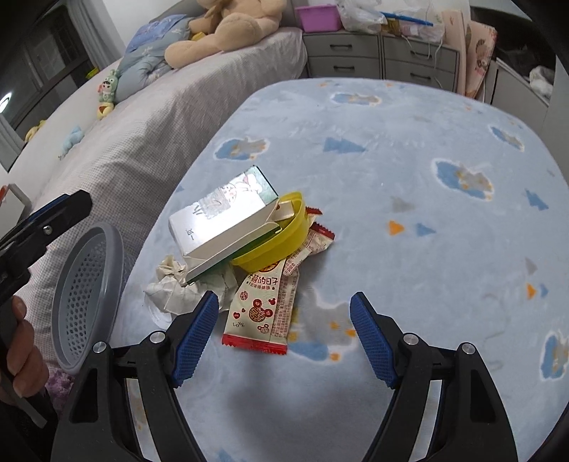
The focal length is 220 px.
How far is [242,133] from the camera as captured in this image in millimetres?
310

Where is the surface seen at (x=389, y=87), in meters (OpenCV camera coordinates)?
(0.205, -0.294, 0.316)

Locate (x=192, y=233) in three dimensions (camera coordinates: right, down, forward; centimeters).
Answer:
(-6.5, -0.3, 14.5)

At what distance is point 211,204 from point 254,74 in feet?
2.63

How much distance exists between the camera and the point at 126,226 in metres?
0.41

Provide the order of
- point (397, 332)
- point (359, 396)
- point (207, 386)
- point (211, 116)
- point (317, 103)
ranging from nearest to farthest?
point (397, 332)
point (359, 396)
point (207, 386)
point (317, 103)
point (211, 116)

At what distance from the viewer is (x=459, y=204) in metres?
0.17

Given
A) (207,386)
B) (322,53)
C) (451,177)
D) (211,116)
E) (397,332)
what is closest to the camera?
(397,332)

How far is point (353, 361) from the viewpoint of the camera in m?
0.13

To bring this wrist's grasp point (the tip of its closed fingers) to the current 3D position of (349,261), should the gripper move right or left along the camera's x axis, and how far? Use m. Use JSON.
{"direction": "right", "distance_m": 0.051}

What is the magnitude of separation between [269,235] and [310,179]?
108mm

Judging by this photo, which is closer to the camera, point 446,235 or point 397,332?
point 397,332

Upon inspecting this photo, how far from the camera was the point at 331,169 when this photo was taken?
22.7 centimetres

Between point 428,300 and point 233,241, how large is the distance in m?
0.15

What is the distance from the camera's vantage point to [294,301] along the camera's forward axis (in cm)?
16.6

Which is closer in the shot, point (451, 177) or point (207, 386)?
point (207, 386)

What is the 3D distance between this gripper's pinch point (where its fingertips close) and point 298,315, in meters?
0.04

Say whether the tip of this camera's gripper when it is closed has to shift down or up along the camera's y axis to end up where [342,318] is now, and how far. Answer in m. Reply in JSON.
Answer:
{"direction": "down", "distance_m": 0.023}

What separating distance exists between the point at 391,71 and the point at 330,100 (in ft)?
3.58

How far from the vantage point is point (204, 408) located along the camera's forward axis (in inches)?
5.14

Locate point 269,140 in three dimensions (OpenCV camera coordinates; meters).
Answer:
(-0.022, -0.135, 0.282)

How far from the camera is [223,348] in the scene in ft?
0.51

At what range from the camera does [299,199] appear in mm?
156

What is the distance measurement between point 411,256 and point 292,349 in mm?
120

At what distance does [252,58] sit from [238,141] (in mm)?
644

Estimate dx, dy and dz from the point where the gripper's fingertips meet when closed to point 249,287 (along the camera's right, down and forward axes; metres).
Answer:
(-0.026, -0.002, 0.021)

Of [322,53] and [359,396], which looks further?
[322,53]
